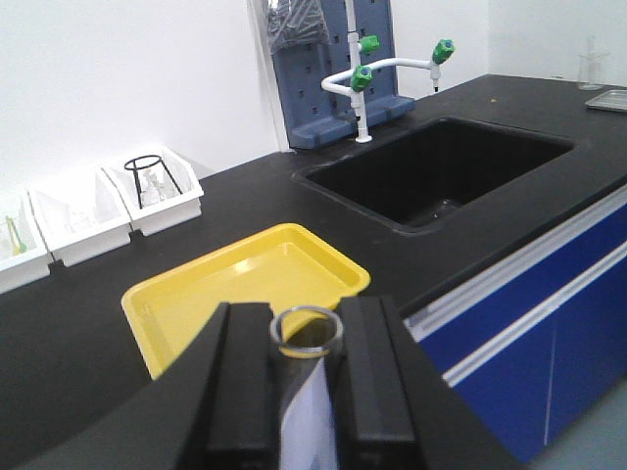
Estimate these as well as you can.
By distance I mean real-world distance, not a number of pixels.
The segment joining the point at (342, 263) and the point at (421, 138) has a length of 72 cm.
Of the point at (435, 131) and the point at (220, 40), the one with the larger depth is the point at (435, 131).
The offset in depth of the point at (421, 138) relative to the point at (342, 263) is 59 cm.
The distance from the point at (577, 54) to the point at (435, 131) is 51 cm.
